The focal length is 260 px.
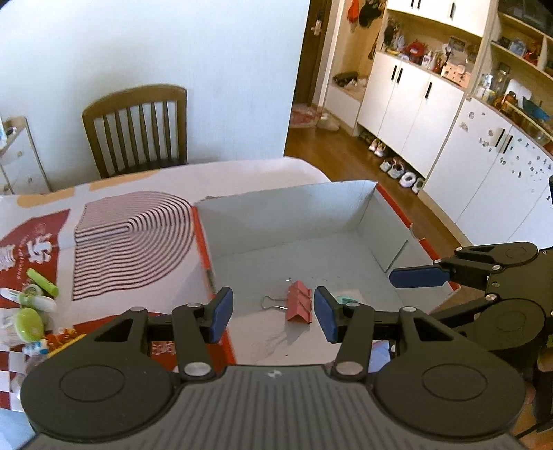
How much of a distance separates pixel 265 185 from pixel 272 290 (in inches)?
9.08

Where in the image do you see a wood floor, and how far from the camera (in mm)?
[346, 156], 2234 mm

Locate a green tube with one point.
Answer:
(42, 282)

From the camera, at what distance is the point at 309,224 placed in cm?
40.0

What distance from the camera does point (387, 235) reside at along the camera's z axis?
0.379 meters

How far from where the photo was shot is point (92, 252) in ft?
1.127

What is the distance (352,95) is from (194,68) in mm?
1999

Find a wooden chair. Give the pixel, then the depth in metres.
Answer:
(137, 128), 0.967 metres

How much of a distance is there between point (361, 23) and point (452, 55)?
3.945 ft

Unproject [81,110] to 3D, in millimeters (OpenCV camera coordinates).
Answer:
(-821, -512, 786)

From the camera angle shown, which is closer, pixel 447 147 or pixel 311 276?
pixel 311 276

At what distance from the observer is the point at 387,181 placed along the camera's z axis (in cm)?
203.0

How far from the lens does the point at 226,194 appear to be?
0.473m

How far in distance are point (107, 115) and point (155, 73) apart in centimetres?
26.5

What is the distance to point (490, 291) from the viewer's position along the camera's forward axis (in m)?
0.114

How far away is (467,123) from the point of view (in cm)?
130.9

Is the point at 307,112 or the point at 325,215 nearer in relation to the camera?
the point at 325,215

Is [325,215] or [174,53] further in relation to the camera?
[174,53]

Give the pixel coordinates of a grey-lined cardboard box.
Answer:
(287, 192)

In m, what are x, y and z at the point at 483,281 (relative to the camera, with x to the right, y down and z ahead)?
(0.152, 0.036, 0.140)

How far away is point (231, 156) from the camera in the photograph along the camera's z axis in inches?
51.47
